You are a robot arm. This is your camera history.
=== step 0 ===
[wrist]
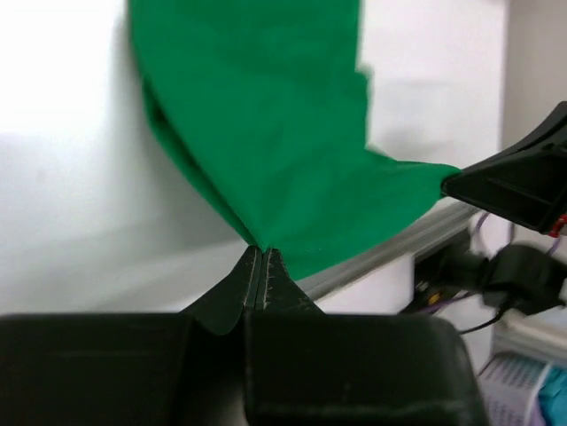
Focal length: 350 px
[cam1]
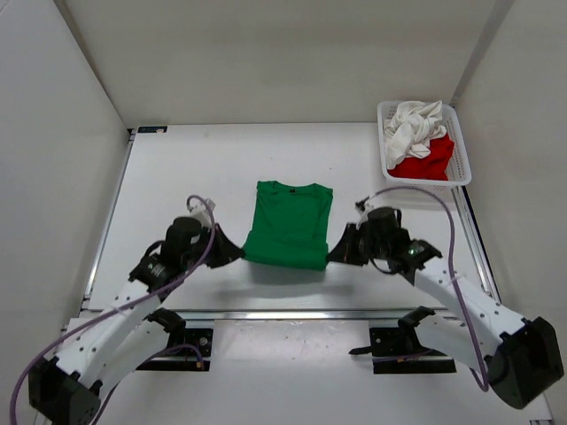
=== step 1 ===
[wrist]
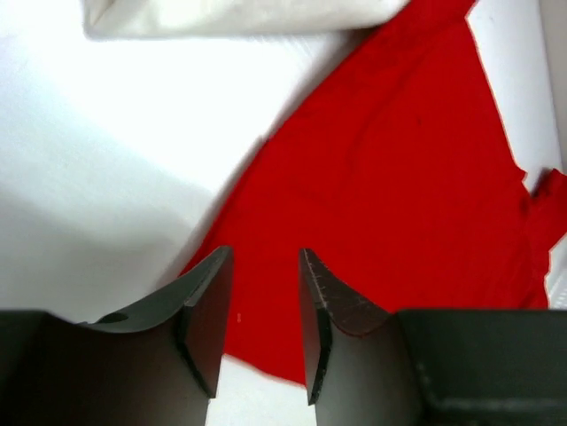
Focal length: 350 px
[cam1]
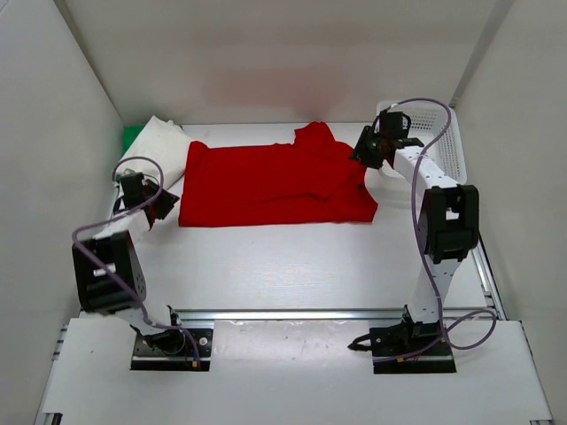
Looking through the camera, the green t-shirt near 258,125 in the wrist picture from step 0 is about 0.283 meters away.
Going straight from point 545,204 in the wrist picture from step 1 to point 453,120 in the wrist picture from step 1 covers 0.304 meters.
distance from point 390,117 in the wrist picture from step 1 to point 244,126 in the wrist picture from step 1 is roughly 0.128 meters
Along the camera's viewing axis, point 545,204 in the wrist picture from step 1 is 0.504 meters out.
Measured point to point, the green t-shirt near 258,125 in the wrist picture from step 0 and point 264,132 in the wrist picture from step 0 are 0.008 meters apart.
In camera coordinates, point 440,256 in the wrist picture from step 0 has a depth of 0.524 meters.
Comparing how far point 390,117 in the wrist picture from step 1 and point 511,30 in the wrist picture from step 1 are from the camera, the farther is point 511,30 in the wrist picture from step 1.
